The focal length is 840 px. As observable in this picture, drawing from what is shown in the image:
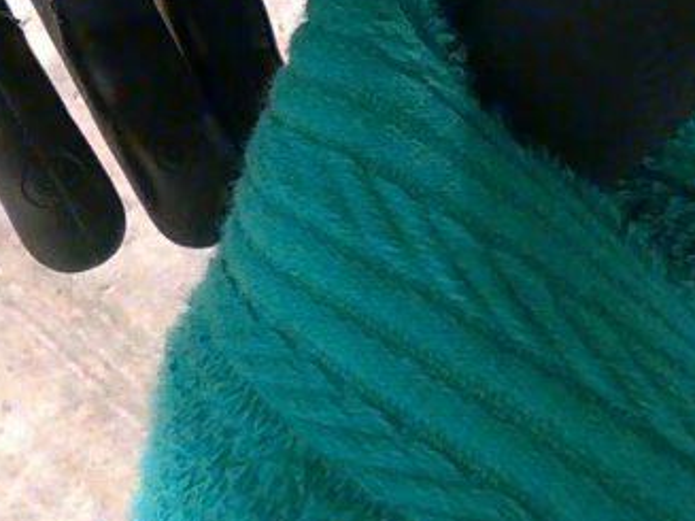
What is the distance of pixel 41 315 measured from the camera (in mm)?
624

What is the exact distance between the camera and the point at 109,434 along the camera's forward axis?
630mm

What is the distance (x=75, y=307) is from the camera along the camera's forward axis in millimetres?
637

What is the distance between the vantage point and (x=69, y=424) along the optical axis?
0.618m

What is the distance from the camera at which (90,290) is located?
0.645m

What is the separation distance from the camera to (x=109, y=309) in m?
0.648
